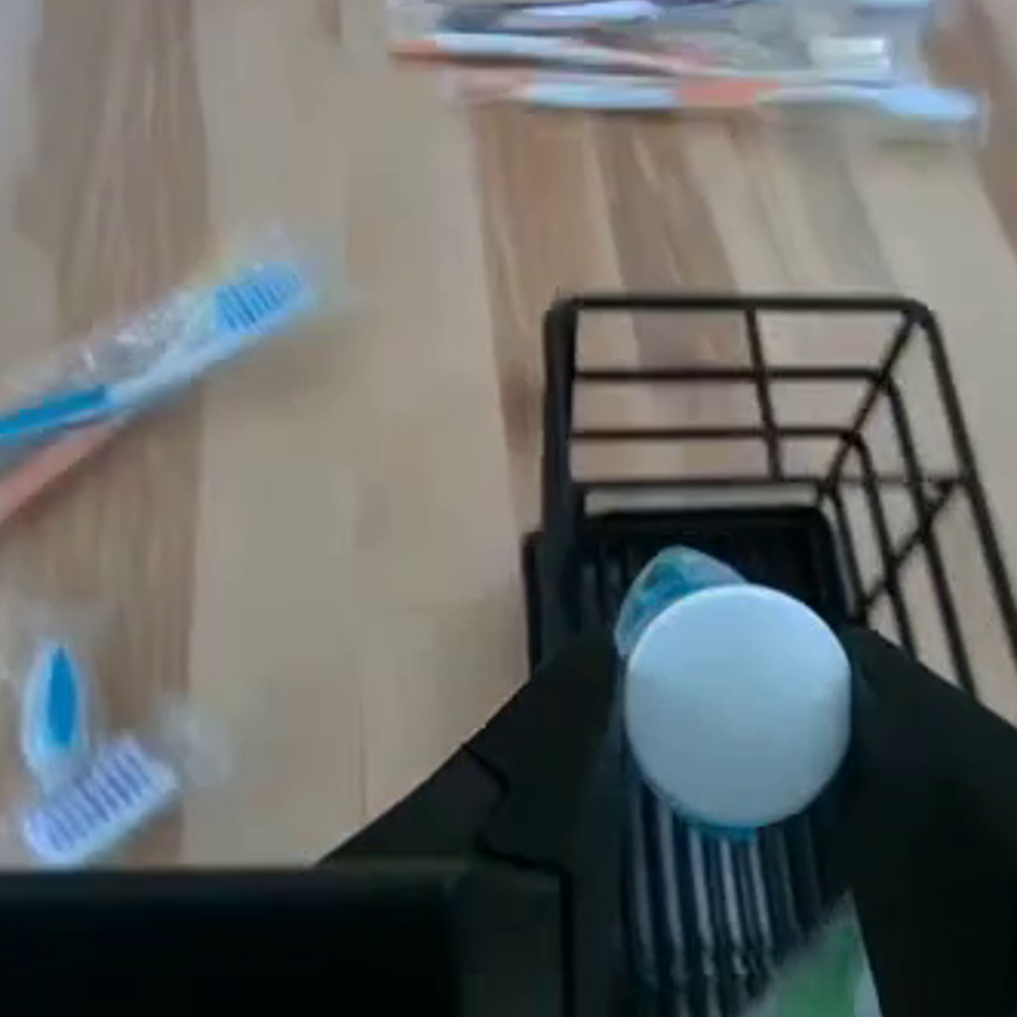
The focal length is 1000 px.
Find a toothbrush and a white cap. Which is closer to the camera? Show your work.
Toothbrush: pixel (253, 296), depth ≈ 28.5 cm
White cap: pixel (738, 668), depth ≈ 9.6 cm
Compare the depths: 9.6 < 28.5
Closer to the camera: white cap
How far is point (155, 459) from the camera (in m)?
0.28
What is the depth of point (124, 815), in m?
0.22
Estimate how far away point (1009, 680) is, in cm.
26.2
